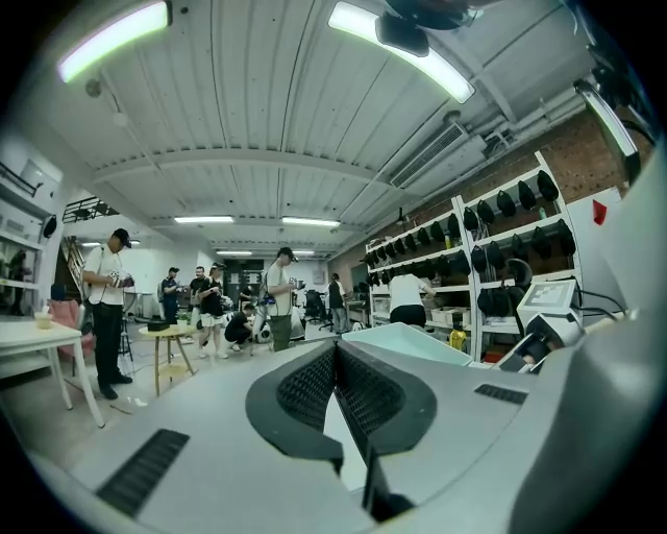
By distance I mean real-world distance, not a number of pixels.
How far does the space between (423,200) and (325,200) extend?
193.2 cm

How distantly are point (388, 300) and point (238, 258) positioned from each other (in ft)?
16.486

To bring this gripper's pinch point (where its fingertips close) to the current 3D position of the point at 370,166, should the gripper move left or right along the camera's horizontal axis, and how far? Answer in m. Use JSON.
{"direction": "right", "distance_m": 0.587}

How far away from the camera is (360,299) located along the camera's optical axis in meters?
4.327

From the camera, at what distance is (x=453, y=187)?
2018mm

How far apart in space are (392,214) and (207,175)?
3.674m

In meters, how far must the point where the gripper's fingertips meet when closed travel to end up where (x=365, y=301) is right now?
4.077

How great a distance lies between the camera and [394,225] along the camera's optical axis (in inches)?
134.89

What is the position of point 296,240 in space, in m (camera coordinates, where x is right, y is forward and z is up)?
(-1.166, 4.964, 0.782)

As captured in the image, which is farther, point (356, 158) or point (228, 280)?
point (228, 280)

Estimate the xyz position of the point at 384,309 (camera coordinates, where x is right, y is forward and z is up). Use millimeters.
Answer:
(953, 2797, -830)

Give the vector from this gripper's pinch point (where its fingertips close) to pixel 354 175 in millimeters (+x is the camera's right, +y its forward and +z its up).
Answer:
(321, 2046, 1379)

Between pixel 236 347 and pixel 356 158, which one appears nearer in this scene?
pixel 356 158

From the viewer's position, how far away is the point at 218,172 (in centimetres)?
195.4

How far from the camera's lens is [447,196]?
84.59 inches

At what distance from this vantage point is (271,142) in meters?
1.654

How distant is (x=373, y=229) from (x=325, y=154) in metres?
2.518

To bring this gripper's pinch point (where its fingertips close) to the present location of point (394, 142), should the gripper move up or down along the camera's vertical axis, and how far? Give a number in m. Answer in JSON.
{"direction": "up", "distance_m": 1.705}

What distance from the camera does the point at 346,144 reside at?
179.6 centimetres

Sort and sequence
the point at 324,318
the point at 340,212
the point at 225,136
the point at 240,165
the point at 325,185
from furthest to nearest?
the point at 324,318, the point at 340,212, the point at 325,185, the point at 240,165, the point at 225,136

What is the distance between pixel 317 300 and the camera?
185.63 inches

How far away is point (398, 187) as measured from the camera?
7.481 feet

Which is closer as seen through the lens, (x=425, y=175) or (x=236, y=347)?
(x=425, y=175)

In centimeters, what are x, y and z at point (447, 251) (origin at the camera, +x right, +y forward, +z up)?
(132.0, 157.9, 14.7)

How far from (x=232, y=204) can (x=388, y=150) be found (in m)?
3.107

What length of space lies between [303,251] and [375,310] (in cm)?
288.2

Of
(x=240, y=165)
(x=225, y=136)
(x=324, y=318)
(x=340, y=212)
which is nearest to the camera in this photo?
(x=225, y=136)
